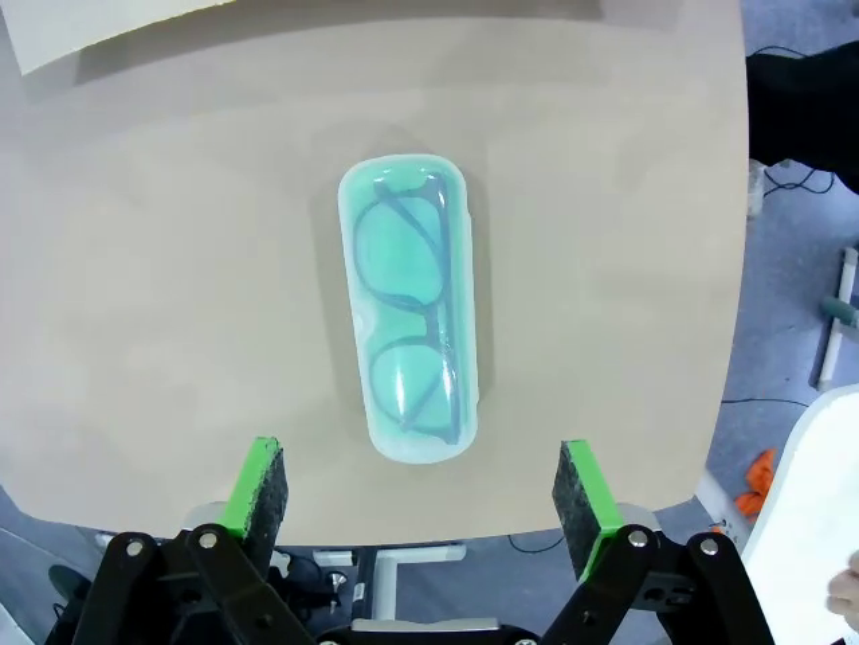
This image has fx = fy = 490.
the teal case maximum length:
164 mm
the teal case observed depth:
226 mm
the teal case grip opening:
61 mm
